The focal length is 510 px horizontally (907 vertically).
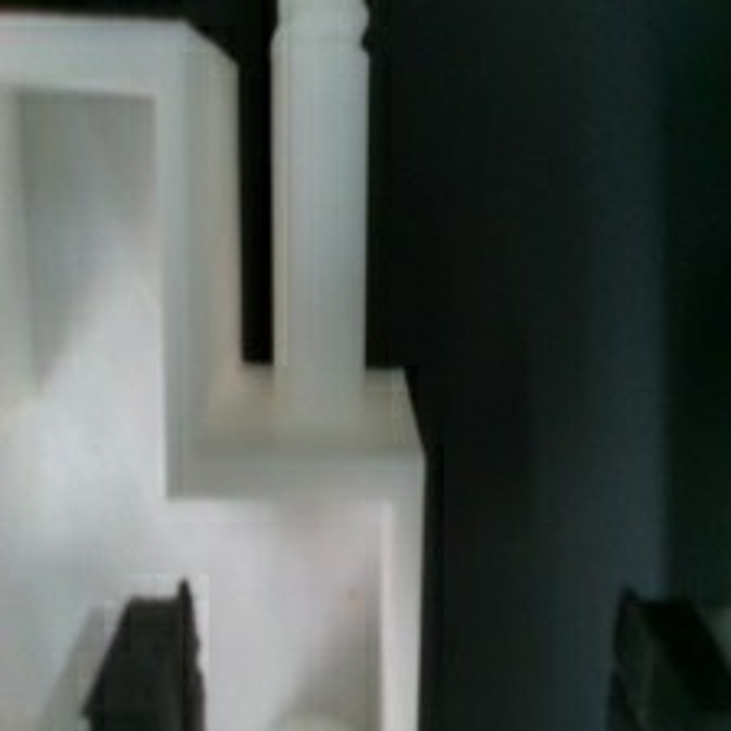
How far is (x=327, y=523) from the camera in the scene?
10.2cm

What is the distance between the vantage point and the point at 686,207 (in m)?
0.10

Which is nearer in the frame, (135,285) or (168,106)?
(168,106)

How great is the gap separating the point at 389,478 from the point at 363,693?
0.05m

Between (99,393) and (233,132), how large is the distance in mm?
38

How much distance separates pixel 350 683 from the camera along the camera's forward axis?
0.11 metres

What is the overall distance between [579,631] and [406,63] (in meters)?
0.07

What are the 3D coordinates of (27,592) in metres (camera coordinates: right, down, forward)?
(-0.067, 0.026, 0.101)

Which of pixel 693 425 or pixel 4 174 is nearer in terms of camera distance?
pixel 4 174

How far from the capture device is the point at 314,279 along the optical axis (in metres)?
0.08

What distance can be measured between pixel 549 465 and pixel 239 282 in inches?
2.56

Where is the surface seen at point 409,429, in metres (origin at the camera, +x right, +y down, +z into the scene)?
(0.006, 0.006, 0.079)

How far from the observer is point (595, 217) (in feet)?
0.33

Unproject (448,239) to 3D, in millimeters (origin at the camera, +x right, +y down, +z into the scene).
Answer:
(15, -13, 99)

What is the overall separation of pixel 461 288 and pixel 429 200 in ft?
0.04

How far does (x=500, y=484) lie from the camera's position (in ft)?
0.35

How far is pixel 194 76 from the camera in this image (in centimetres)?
6.9

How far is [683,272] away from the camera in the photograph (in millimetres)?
102

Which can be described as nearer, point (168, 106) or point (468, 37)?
point (168, 106)

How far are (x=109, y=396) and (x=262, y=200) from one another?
3.6cm

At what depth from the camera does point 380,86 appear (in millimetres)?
95
